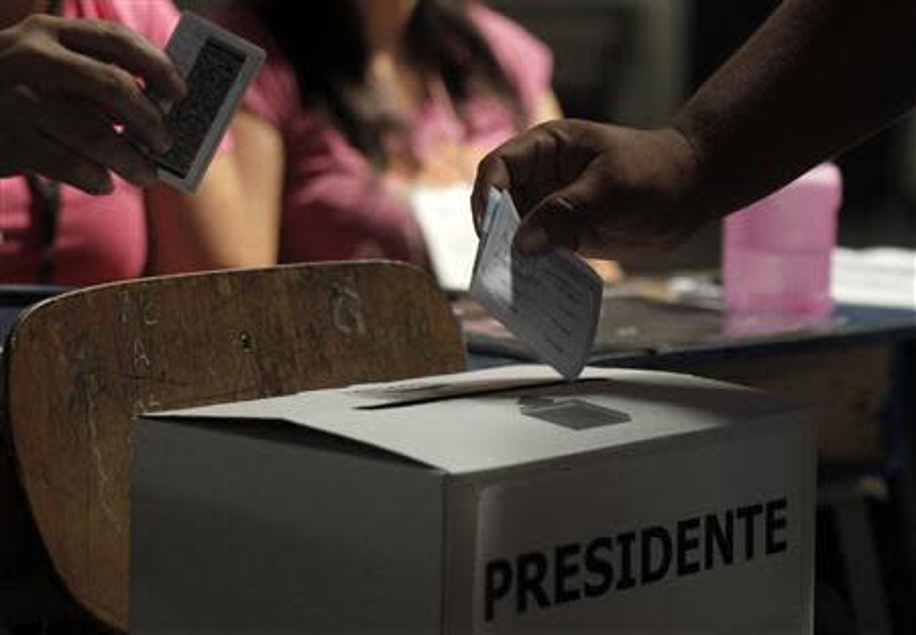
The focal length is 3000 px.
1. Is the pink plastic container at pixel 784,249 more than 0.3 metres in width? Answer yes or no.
No
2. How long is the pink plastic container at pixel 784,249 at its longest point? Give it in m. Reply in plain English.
Estimated 0.20 metres.
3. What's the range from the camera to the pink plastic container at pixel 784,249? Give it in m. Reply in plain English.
Estimated at 3.59 metres.
